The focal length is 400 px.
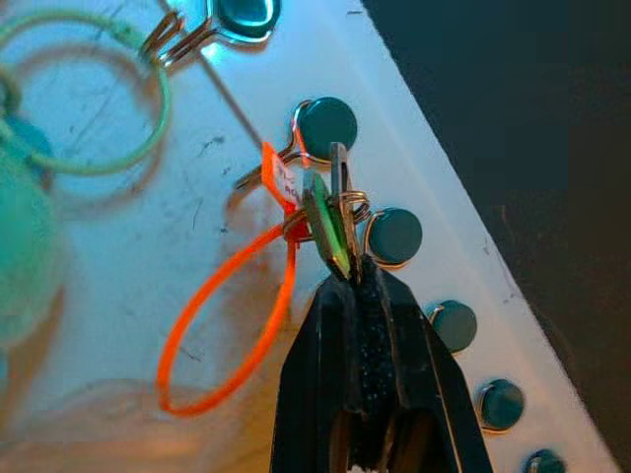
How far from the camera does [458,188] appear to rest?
0.166 metres

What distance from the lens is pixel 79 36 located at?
4.77 inches

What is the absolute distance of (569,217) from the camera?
0.609 feet

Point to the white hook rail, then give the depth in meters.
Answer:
(197, 227), 0.135 meters

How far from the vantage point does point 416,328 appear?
0.081 meters

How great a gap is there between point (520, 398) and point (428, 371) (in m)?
0.129

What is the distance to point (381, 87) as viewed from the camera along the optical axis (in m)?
0.152

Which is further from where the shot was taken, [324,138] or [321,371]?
[324,138]

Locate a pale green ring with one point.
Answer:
(99, 93)

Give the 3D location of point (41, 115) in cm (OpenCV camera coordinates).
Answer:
(-8.2, -3.5, 11.8)

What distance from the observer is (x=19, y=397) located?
0.119m

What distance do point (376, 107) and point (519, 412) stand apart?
5.58 inches

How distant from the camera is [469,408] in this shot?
71mm

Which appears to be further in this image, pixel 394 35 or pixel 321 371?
pixel 394 35

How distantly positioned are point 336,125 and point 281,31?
3.7cm

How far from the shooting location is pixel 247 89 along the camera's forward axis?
135 mm

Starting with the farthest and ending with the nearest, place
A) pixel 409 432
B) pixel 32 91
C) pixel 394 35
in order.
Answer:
pixel 394 35 → pixel 32 91 → pixel 409 432

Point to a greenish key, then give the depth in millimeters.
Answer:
(329, 219), 95 millimeters

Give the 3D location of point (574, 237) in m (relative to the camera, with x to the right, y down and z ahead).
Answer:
(0.121, 0.003, 0.186)

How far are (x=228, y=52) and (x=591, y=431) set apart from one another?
0.227 metres
